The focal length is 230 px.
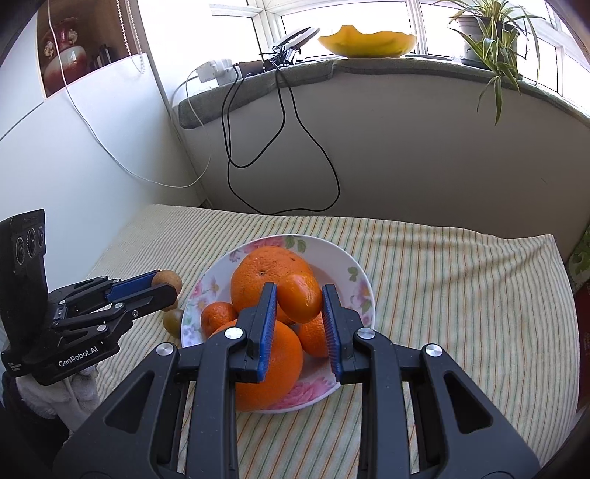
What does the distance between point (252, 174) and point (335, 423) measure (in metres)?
0.526

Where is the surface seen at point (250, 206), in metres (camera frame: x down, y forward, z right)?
(-0.074, 0.628, -0.129)

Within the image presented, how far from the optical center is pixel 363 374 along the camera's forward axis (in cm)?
6.3

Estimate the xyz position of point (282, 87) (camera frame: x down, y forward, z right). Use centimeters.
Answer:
(-26.9, 35.6, -2.6)

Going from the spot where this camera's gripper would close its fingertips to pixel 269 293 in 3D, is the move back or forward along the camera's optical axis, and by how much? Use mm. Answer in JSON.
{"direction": "back", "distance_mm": 25}

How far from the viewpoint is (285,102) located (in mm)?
382

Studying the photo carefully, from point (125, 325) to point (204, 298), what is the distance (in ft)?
0.351

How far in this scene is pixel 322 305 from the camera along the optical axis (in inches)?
4.33

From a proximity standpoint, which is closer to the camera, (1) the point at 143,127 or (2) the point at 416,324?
(2) the point at 416,324

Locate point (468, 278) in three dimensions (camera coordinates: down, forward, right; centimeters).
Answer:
(4.7, 18.2, 17.7)

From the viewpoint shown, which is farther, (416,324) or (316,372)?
(416,324)

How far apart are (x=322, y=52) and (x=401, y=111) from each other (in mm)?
752

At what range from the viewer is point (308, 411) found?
138 millimetres

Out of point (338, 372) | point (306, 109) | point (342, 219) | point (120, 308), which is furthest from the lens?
point (306, 109)

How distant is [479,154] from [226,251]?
0.464 m

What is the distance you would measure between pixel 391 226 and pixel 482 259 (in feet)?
0.399

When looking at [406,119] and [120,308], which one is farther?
[406,119]

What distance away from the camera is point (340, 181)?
0.471 meters

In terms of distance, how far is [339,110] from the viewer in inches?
14.29

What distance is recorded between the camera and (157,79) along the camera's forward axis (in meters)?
0.423

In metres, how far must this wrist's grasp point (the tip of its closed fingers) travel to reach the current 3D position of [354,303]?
0.073

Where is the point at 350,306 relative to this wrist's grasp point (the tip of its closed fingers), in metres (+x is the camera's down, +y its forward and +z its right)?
(0.025, 0.051, 0.044)

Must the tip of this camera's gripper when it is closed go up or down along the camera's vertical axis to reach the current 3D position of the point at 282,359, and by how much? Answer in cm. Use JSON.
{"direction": "down", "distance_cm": 3.8}

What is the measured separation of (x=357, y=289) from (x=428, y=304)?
0.076m

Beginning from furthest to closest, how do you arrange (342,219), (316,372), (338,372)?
(342,219)
(316,372)
(338,372)

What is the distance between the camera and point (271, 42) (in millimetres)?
841

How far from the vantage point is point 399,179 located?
41.2 centimetres
